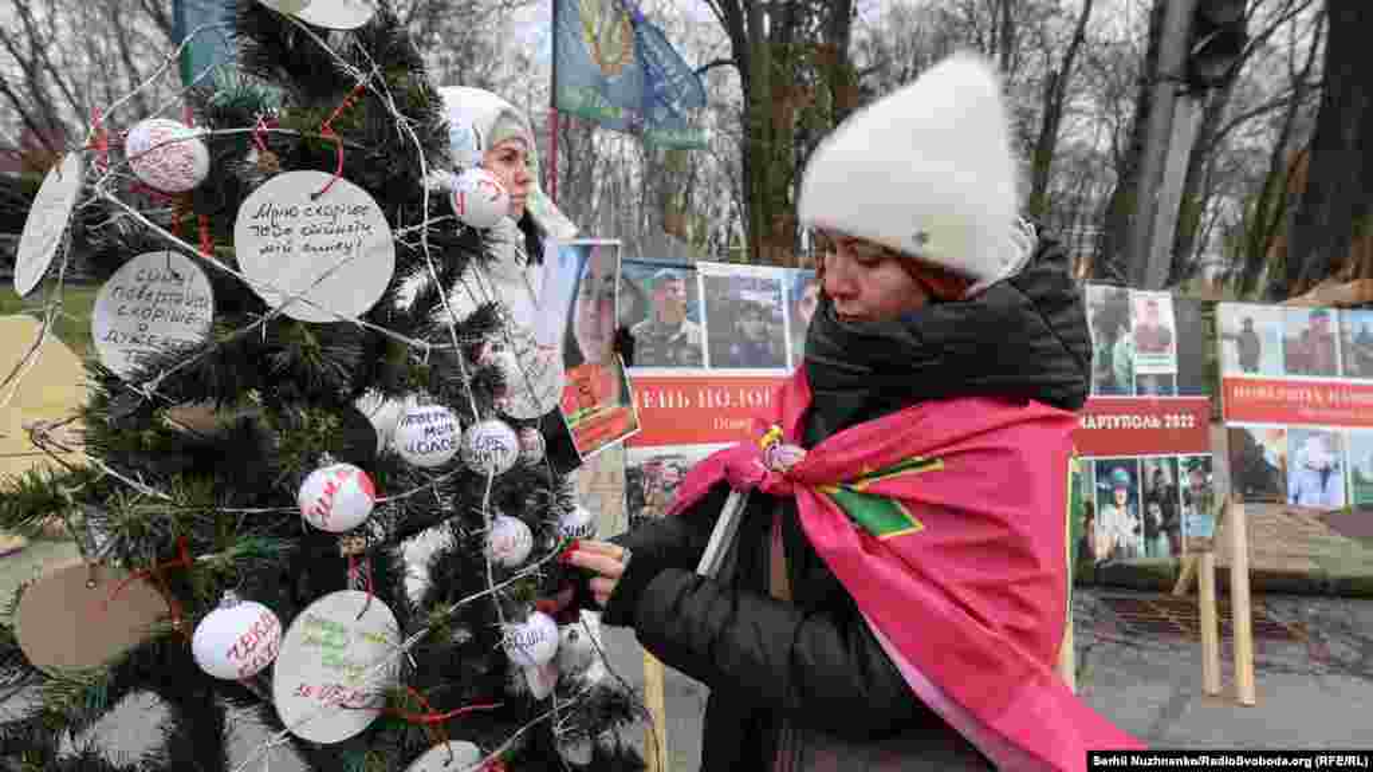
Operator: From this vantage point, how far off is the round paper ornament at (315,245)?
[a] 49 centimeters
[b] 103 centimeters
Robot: b
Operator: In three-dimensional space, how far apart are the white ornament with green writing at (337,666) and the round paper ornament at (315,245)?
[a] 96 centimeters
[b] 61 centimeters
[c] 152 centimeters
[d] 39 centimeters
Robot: d
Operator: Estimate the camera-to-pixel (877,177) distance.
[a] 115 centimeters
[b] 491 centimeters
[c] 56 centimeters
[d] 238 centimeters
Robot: a
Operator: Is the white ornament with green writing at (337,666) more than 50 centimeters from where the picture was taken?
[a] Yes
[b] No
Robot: a
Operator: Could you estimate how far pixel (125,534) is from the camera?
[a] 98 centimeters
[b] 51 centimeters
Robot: a
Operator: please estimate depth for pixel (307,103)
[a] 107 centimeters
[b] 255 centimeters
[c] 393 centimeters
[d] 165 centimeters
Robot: a
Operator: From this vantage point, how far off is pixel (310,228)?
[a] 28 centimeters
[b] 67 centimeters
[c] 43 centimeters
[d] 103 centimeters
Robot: d
